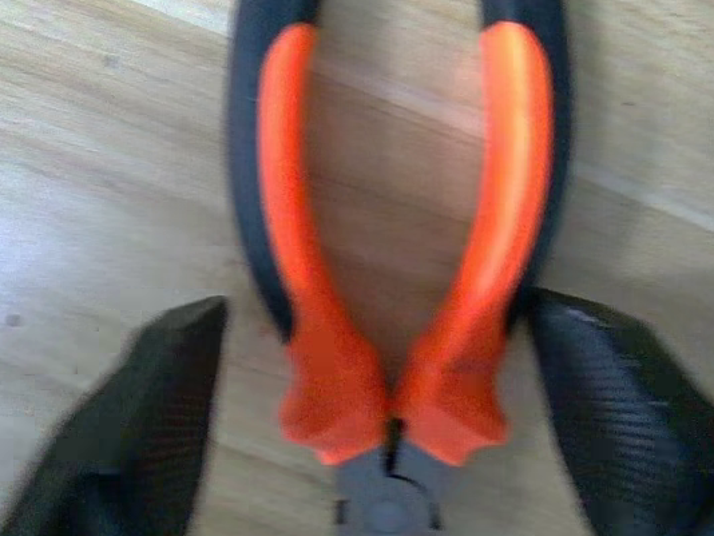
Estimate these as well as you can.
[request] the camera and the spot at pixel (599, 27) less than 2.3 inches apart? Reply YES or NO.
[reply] NO
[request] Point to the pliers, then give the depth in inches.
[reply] (515, 167), 3.4 inches
